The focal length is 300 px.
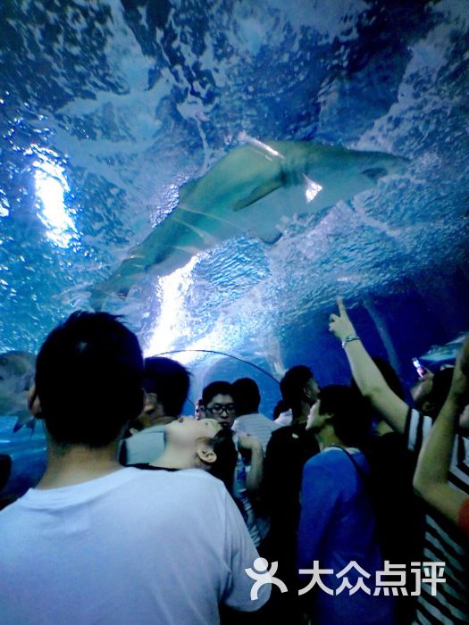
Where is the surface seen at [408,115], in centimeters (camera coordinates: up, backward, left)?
(299, -459, -265)

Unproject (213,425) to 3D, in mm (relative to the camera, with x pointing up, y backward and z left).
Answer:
(-616, -1647, 112)

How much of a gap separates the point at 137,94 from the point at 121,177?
48.0 inches

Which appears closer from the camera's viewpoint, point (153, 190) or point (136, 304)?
point (153, 190)

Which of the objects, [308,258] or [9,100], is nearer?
[9,100]

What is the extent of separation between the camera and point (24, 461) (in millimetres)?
9938

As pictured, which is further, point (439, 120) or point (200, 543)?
point (439, 120)

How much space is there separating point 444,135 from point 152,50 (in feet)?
16.6

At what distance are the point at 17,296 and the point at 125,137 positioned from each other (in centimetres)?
493

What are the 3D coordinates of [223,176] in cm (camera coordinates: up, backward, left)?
(203, -450, 16)

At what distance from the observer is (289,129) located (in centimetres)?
420

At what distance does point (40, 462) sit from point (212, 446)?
1066 centimetres

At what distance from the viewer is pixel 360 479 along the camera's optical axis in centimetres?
186

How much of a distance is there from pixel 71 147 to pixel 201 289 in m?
5.07

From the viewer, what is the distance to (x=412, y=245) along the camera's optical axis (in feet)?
34.1

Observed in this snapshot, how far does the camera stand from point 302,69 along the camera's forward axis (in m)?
3.57

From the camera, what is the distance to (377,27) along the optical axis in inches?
131

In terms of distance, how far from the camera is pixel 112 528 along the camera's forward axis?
0.87m

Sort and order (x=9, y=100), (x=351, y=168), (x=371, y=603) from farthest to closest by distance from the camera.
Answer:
1. (x=351, y=168)
2. (x=9, y=100)
3. (x=371, y=603)

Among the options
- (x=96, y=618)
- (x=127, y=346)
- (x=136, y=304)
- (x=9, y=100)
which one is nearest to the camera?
(x=96, y=618)

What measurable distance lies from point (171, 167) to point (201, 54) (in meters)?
1.45

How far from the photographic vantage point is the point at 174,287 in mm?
7691

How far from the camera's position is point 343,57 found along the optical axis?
3.53m
